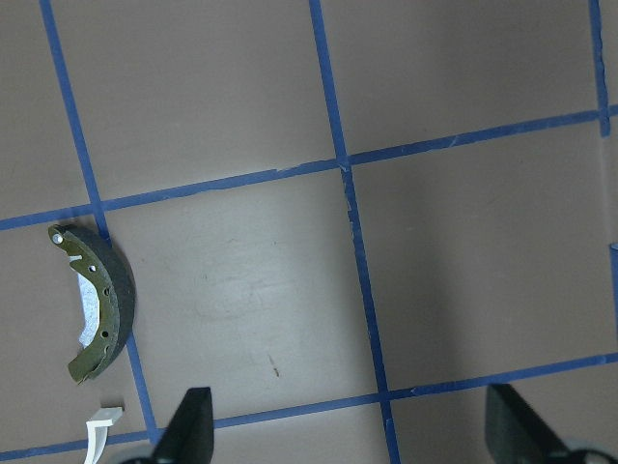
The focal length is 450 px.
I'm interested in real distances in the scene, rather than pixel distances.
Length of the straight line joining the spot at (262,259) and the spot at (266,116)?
Just about 0.135 m.
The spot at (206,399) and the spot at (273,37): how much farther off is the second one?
About 0.267 m further away.
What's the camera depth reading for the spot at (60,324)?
About 0.448 m.
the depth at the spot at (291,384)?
Somewhere near 0.453 m.
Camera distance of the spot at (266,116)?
0.415 m, roughly.
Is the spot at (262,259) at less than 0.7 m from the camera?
yes
